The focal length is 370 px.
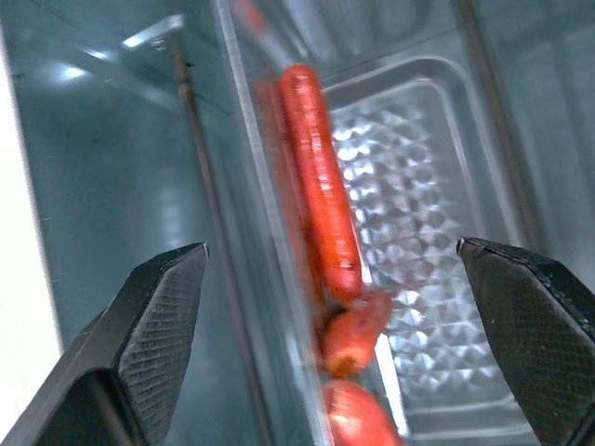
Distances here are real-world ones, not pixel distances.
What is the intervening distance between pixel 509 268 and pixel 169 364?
72 mm

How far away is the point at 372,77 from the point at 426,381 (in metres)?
0.198

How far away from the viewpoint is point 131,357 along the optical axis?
58 millimetres

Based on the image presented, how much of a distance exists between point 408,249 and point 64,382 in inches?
8.41

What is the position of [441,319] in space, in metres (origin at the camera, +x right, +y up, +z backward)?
(0.093, -0.061, -0.230)

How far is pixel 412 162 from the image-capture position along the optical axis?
23.8 centimetres

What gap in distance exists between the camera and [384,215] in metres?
0.242

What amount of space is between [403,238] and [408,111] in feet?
0.271

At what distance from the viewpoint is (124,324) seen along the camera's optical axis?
6.1 centimetres

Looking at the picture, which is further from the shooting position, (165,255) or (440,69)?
(440,69)

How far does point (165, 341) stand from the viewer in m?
0.070

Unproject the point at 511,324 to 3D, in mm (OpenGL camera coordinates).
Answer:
(45, -21, -75)

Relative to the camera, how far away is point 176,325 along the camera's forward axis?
75mm

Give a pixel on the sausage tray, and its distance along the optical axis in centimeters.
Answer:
(418, 121), 23.5 centimeters

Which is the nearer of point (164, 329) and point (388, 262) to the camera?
point (164, 329)

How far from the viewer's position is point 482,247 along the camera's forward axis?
0.089 metres

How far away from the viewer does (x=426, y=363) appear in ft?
0.756

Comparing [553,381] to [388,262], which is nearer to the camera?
[553,381]
